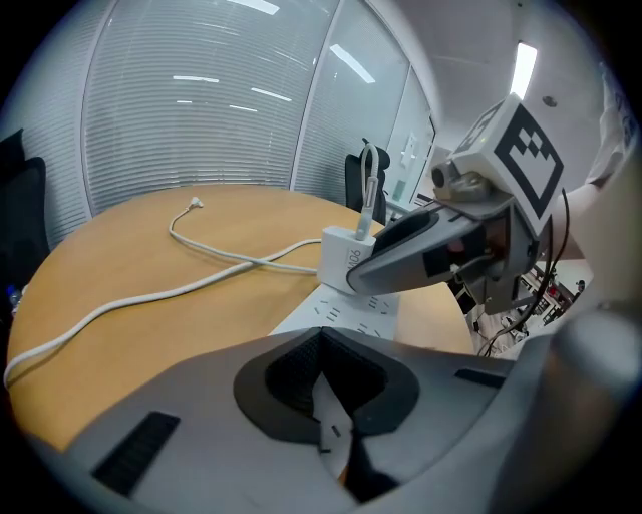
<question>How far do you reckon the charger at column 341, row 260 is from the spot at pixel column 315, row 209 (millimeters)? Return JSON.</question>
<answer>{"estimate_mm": 402}</answer>
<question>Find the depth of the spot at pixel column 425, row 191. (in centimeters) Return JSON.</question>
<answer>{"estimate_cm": 274.8}</answer>
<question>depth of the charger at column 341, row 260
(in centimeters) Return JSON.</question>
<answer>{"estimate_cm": 13.7}</answer>
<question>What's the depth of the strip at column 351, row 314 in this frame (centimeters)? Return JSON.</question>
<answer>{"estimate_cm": 13.2}</answer>
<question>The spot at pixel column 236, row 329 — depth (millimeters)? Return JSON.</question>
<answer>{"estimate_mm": 112}</answer>
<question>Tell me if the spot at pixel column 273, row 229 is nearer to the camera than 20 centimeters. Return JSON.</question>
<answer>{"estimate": false}</answer>
